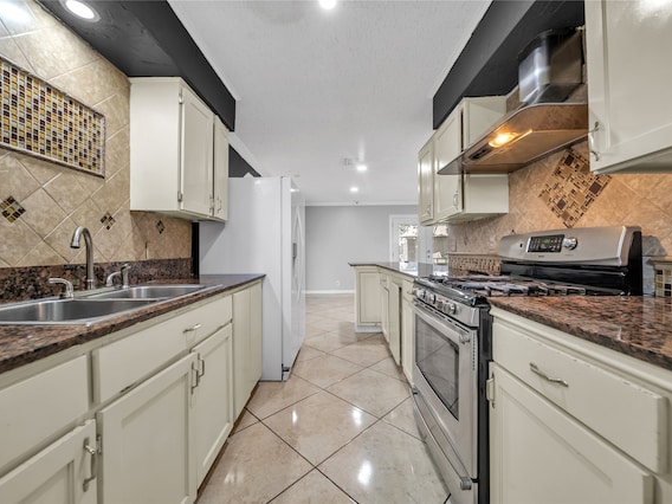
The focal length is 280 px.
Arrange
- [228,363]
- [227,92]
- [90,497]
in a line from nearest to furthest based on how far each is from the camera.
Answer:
[90,497] → [228,363] → [227,92]

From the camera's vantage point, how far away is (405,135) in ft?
10.3

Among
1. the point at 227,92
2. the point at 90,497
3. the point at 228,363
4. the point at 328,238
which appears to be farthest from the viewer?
the point at 328,238

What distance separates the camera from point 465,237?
2.65 meters

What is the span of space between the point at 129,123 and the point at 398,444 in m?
2.50

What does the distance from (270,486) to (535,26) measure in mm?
2505

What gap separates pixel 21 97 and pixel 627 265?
2.47 m

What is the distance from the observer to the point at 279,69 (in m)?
2.02

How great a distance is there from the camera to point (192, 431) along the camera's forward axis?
1138mm

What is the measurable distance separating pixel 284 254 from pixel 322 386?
3.74 ft

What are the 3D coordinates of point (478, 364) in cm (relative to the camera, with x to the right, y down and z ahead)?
(54, 43, 105)

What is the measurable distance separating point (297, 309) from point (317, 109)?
6.30 feet

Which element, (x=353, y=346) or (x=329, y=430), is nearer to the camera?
(x=329, y=430)

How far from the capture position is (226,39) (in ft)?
5.74

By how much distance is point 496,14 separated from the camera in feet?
4.77

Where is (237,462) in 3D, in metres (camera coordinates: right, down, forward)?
(-0.52, 1.10, 1.47)

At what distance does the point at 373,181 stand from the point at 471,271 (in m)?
3.26

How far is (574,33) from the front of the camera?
128 cm

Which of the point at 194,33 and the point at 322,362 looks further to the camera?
the point at 322,362

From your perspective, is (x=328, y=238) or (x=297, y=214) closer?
(x=297, y=214)

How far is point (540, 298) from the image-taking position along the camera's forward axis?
101 cm

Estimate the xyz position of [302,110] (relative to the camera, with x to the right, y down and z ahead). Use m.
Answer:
(-0.31, -1.31, 2.59)

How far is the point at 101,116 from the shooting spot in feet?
5.00
